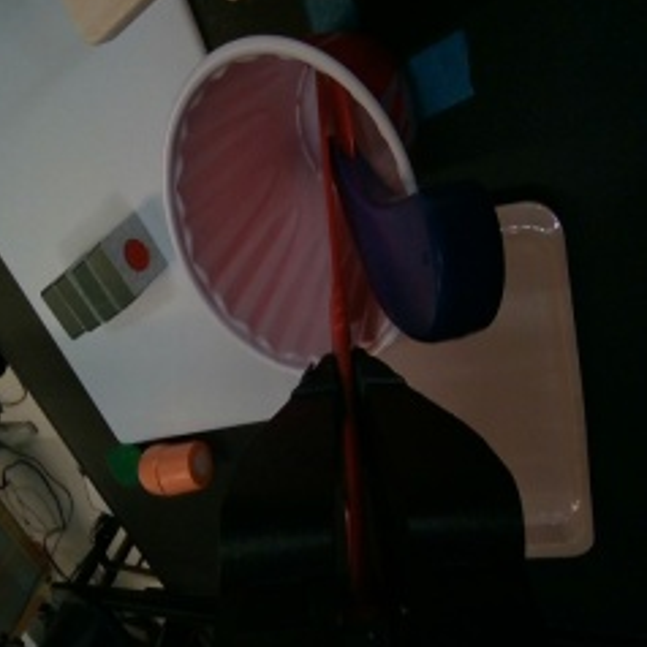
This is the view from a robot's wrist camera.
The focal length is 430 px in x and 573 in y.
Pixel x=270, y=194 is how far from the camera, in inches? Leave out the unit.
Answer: 8.3
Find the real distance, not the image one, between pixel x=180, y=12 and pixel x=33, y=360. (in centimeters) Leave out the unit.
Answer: 35.8
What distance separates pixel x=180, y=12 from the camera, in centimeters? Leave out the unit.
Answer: 24.4
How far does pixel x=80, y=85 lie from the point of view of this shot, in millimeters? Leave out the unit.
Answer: 287
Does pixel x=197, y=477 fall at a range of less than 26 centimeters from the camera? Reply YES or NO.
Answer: NO
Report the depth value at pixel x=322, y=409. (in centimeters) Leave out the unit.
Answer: 10.2
